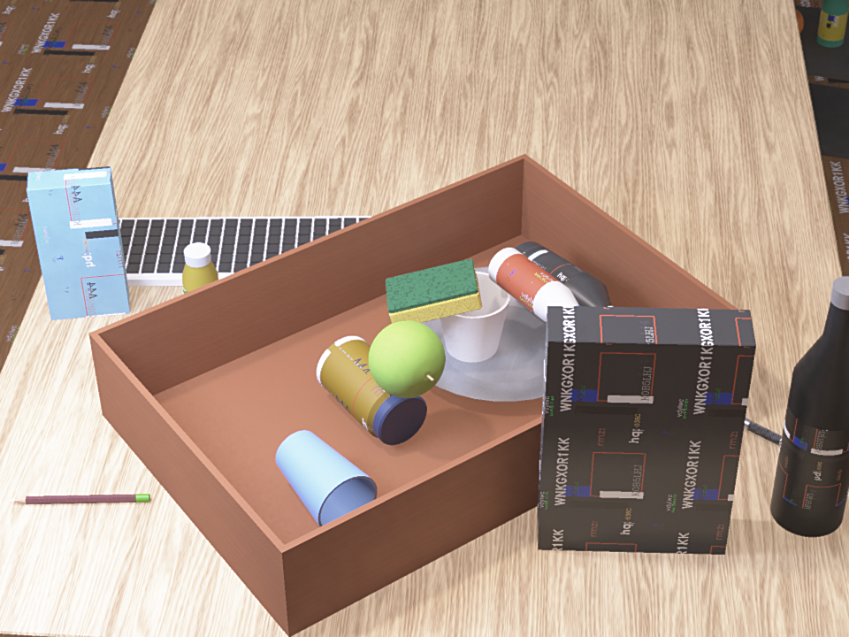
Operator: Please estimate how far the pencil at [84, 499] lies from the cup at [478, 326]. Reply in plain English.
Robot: The segment joining the pencil at [84, 499] and the cup at [478, 326] has a length of 48cm.
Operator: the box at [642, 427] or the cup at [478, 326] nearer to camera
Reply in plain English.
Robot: In the depth comparison of the box at [642, 427] and the cup at [478, 326], the closer one is the box.
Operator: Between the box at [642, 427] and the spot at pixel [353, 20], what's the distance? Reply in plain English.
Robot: Between the box at [642, 427] and the spot at pixel [353, 20], the distance is 117cm.
